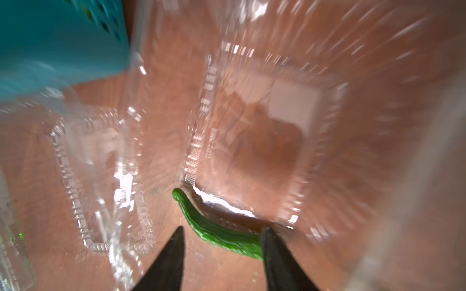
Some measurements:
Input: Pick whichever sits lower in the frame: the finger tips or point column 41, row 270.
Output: Point column 41, row 270 is lower in the frame.
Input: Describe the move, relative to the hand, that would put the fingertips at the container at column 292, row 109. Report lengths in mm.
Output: Head 46 mm right, 56 mm up and 55 mm forward.
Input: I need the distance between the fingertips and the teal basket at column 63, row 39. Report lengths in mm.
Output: It's 129 mm.
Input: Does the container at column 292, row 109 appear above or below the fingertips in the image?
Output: The container at column 292, row 109 appears above the fingertips in the image.
